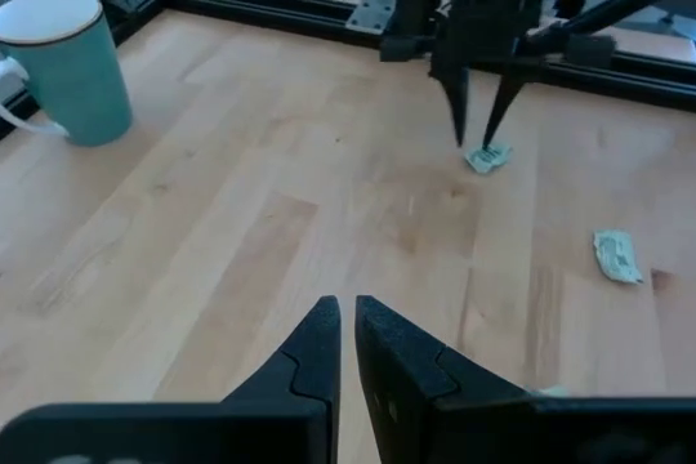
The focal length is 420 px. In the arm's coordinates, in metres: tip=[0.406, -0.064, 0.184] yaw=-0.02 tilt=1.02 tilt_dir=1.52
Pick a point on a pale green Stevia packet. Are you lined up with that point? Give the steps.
Pale green Stevia packet: pixel (612, 240)
Going straight down, the gripper lands at: (307, 454)
Error right in the image ~ 0.261 m
Error up in the image ~ 0.162 m
Image right, in the arm's axes = (cos(yaw), sin(yaw)) = (cos(-0.02), sin(-0.02)) = (1.000, -0.020)
Image up, in the arm's axes = (-sin(yaw), cos(yaw)) = (0.020, 1.000)
Move = error right * image right + error up * image up = 0.261 * (1.000, -0.020) + 0.162 * (0.020, 1.000) = (0.264, 0.157) m
New position = tip + move = (0.406, -0.064) + (0.264, 0.157) = (0.670, 0.093) m
Length of the move = sqrt(0.264**2 + 0.157**2) = 0.307 m
Lined up (within 0.02 m)? 0.307 >= 0.02, so no
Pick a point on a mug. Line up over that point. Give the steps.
Mug: pixel (50, 36)
Going straight down, the gripper lands at: (307, 454)
Error right in the image ~ -0.213 m
Error up in the image ~ 0.282 m
Image right, in the arm's axes = (cos(yaw), sin(yaw)) = (cos(-0.02), sin(-0.02)) = (1.000, -0.020)
Image up, in the arm's axes = (-sin(yaw), cos(yaw)) = (0.020, 1.000)
Move = error right * image right + error up * image up = -0.213 * (1.000, -0.020) + 0.282 * (0.020, 1.000) = (-0.207, 0.286) m
New position = tip + move = (0.406, -0.064) + (-0.207, 0.286) = (0.199, 0.222) m
Length of the move = sqrt((-0.207)**2 + 0.286**2) = 0.353 m
Already lined up (within 0.02 m)? 0.353 >= 0.02, so no
